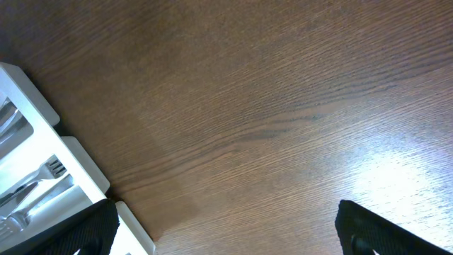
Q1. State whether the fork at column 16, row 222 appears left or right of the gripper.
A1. Left

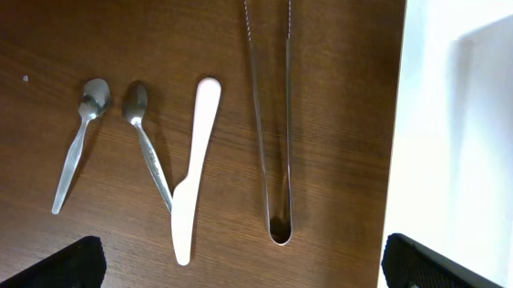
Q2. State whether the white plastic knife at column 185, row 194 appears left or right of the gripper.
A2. Left

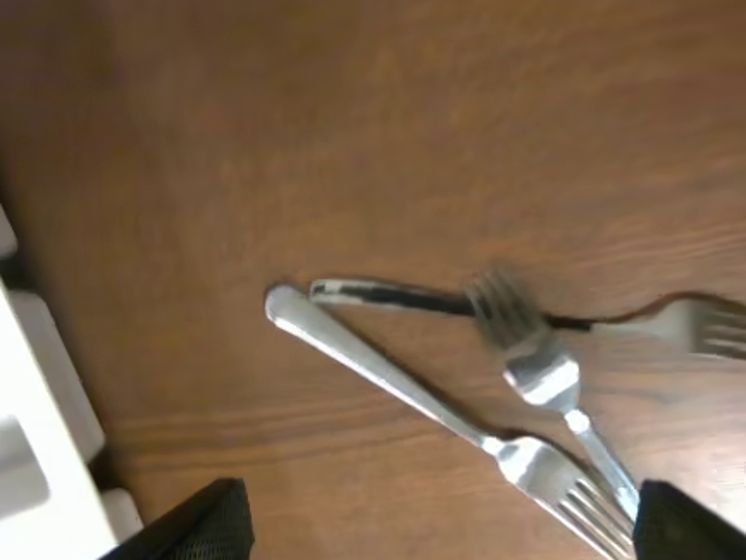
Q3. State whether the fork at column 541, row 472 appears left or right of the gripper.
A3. Right

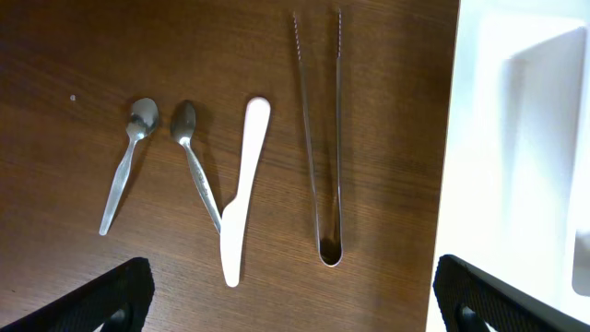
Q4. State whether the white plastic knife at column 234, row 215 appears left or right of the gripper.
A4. Left

